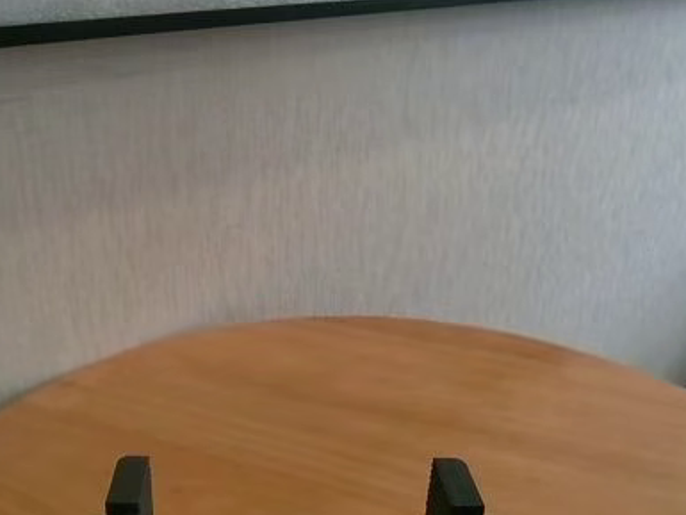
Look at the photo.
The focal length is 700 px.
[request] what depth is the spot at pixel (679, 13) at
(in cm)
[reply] 99.5 cm
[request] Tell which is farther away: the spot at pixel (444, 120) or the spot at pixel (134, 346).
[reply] the spot at pixel (444, 120)
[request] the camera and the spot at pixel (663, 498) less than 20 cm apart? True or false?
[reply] false
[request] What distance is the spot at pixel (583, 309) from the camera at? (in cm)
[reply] 110.2 cm
